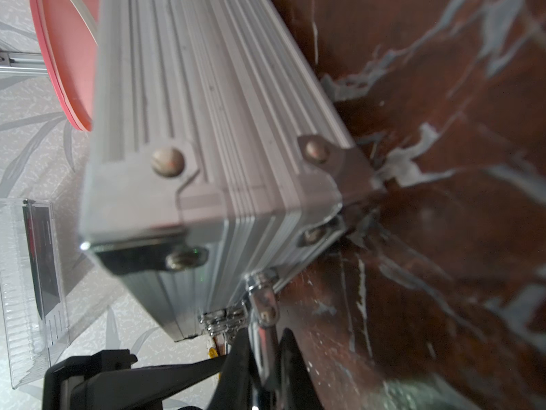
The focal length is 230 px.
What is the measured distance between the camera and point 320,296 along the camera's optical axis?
0.359 feet

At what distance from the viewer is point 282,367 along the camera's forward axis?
74mm

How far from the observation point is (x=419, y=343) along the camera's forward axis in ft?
0.221

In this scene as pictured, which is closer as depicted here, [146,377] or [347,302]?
[347,302]

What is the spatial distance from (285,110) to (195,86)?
2.5 centimetres

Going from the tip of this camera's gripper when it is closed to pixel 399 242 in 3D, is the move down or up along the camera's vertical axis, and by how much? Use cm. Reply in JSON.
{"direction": "up", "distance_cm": 4.1}

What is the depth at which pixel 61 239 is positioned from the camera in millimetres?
553

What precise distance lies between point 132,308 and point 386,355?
0.718 metres

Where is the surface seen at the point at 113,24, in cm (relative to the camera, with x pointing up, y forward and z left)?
(5.0, 6.7, 4.8)

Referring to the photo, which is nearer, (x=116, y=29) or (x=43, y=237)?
(x=116, y=29)

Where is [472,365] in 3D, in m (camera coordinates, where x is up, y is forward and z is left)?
(-0.035, 0.056, -0.047)

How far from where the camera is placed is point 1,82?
51.1 centimetres

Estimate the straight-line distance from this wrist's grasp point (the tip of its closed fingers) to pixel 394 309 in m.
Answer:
0.051

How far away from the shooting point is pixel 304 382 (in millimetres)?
66

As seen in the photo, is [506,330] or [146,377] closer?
[506,330]

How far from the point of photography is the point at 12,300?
42.4 centimetres

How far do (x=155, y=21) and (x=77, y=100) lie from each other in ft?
1.345

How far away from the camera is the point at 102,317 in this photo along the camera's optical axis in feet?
1.914

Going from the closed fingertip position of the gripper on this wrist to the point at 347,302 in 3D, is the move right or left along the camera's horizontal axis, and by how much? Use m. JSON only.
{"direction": "right", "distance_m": 0.033}

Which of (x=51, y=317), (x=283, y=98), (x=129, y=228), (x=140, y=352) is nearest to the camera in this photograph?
(x=129, y=228)

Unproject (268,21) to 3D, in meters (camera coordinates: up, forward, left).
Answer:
(0.060, 0.081, 0.002)

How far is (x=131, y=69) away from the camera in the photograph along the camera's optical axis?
5.9 centimetres

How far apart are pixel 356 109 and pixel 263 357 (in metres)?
0.081

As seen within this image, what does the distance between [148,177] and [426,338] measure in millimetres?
80

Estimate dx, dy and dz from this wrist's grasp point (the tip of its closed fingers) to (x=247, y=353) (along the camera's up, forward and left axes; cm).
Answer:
(0.4, -1.8, 0.5)

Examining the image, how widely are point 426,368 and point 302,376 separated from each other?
0.035 meters

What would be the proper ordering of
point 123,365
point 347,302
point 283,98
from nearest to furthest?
point 283,98 < point 347,302 < point 123,365
